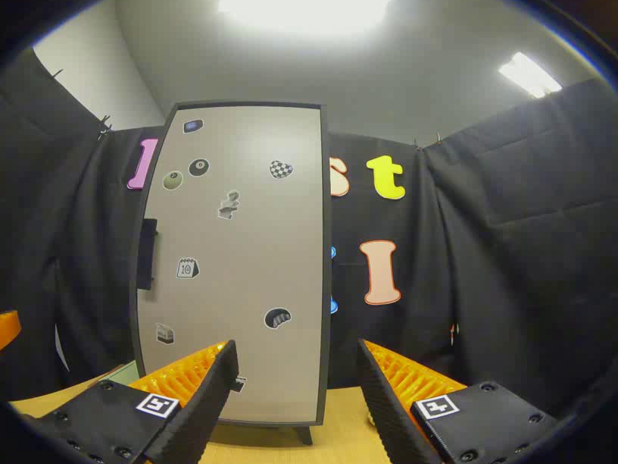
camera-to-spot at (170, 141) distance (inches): 17.9
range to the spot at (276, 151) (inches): 18.4
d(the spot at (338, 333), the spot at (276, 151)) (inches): 33.9
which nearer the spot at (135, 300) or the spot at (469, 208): spot at (135, 300)
